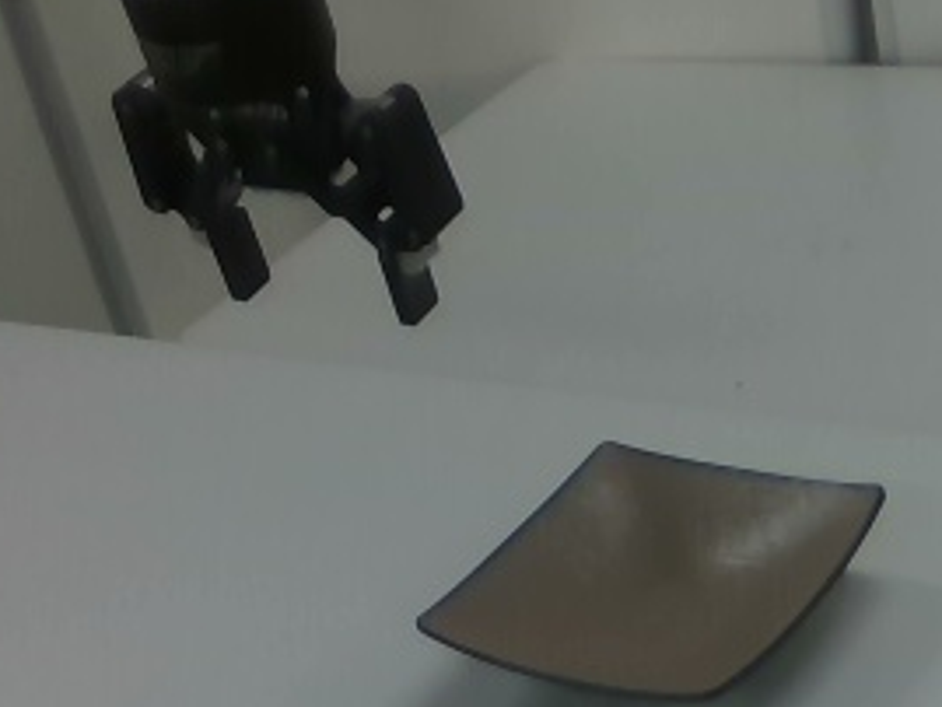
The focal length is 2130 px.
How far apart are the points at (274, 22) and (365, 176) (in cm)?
7.9
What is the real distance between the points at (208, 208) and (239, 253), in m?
0.03
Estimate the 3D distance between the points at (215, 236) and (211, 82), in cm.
11.2
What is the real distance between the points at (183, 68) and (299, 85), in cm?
4.4
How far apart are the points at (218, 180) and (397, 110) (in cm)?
9.6
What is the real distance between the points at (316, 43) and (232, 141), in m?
0.06
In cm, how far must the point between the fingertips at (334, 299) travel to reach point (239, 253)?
4.8
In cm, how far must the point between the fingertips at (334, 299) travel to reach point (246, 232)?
5.1
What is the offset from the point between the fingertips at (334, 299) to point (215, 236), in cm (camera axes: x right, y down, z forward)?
-5.0, -2.6, -0.7
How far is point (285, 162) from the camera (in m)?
0.85
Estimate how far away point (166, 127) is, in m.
0.89
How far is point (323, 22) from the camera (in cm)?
83.5
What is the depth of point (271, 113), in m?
0.85
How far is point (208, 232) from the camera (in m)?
0.92
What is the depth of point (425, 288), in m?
0.89
